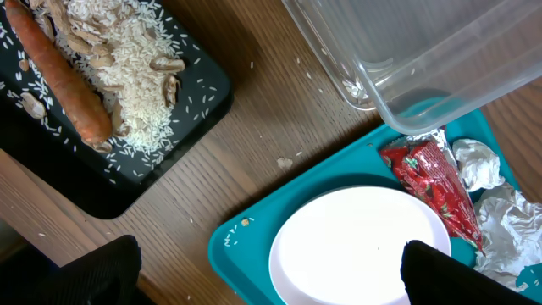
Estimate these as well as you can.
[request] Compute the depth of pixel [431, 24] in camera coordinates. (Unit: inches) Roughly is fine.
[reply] Maybe 9 inches.
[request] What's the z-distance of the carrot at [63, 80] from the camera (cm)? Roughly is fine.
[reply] It's about 22 centimeters away.
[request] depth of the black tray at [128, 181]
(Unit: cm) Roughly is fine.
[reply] Around 28 centimeters.
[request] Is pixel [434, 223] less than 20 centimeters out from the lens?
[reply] no
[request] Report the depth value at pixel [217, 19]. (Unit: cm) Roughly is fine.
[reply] 23 centimeters from the camera.
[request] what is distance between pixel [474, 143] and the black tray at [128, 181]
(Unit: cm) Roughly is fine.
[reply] Looks like 33 centimeters.
